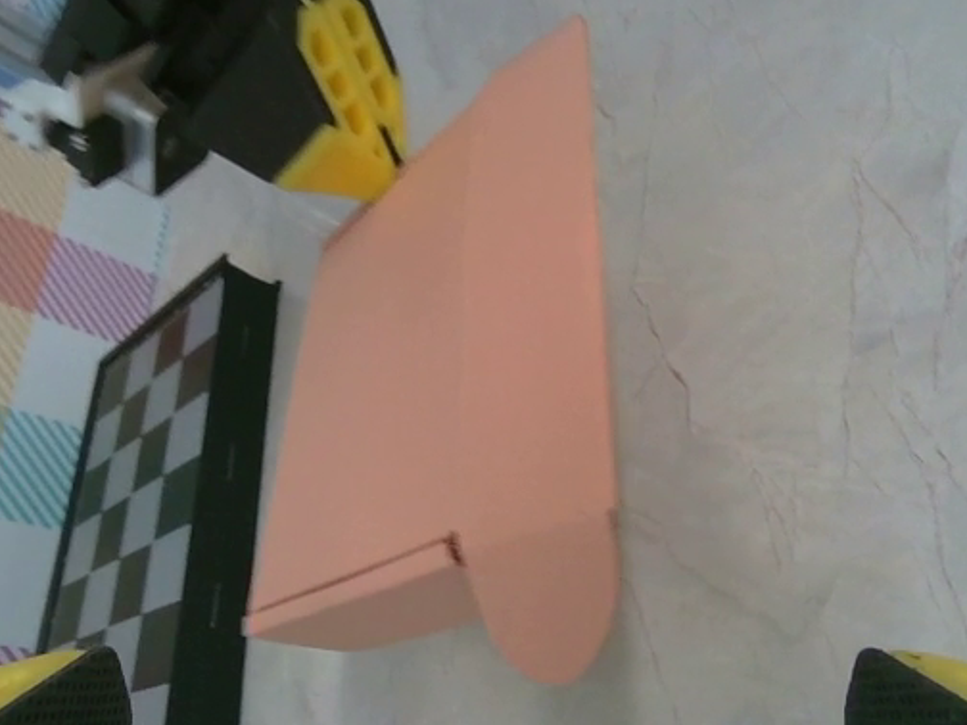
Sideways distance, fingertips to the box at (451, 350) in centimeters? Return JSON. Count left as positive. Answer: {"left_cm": 0.8}
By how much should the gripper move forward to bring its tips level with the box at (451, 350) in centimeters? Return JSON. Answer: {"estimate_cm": 11.8}
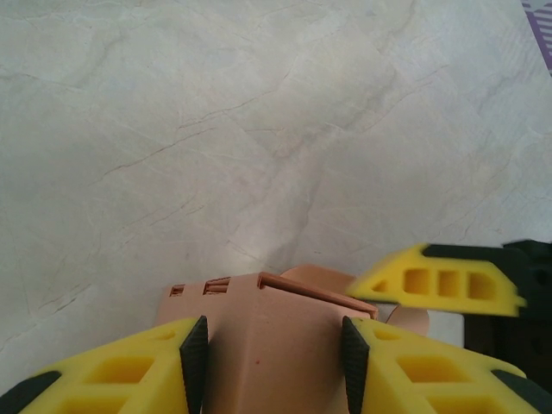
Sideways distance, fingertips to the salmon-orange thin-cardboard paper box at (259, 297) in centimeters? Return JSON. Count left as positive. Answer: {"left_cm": 0.4}
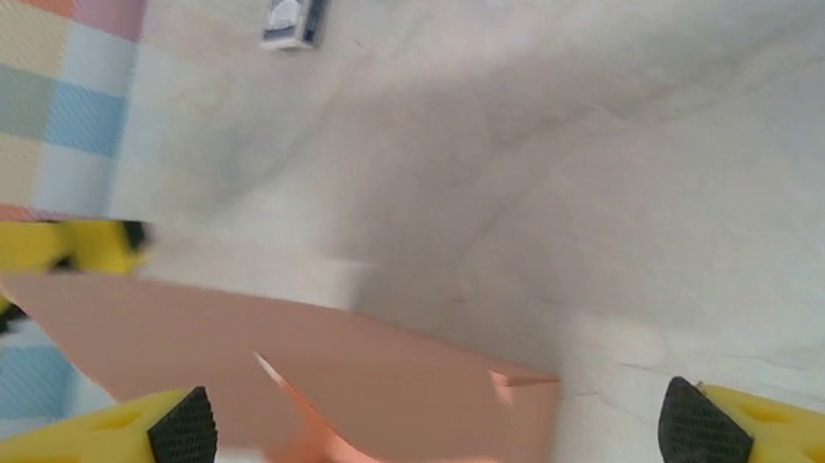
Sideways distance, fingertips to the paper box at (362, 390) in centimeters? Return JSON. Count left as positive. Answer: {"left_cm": 2.1}
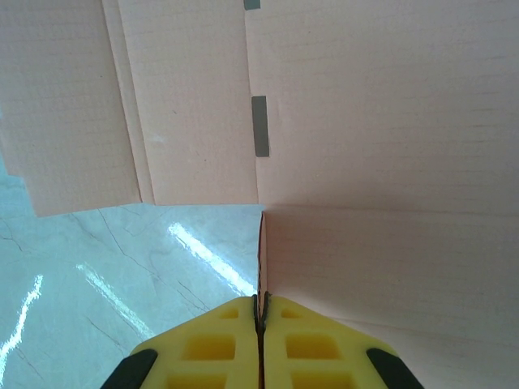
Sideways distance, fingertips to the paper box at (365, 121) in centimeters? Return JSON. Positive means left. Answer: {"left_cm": -3.1}
